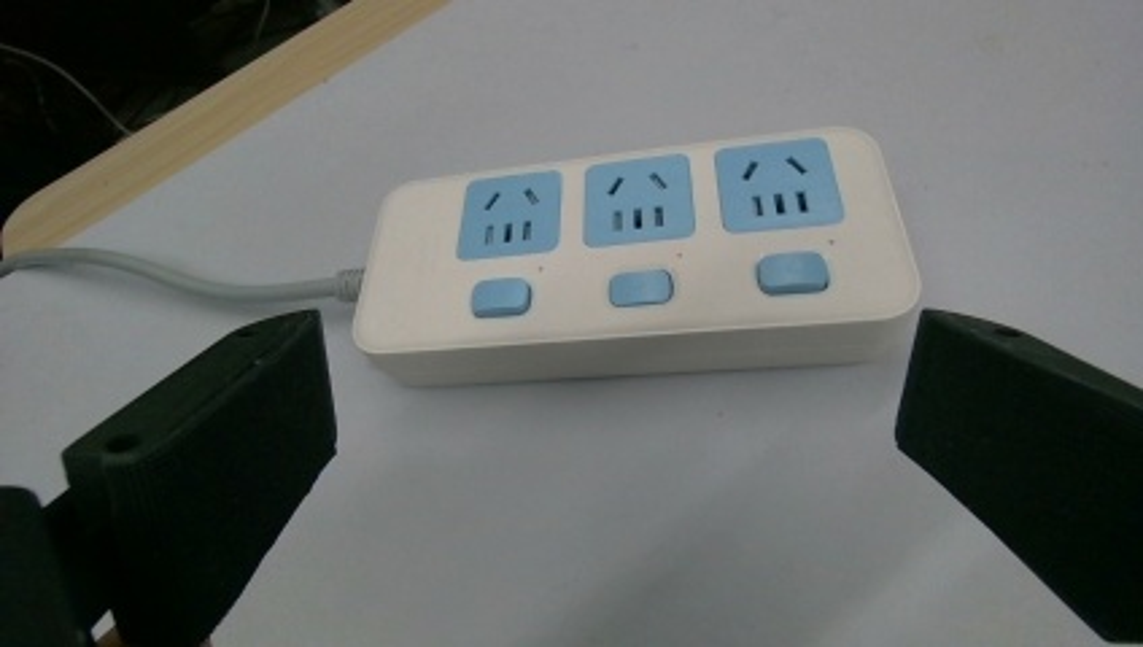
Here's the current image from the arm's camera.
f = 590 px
the power strip near (707, 257) width across = 3in
the power strip near (707, 257) length = 6in
the power strip near (707, 257) depth = 7in
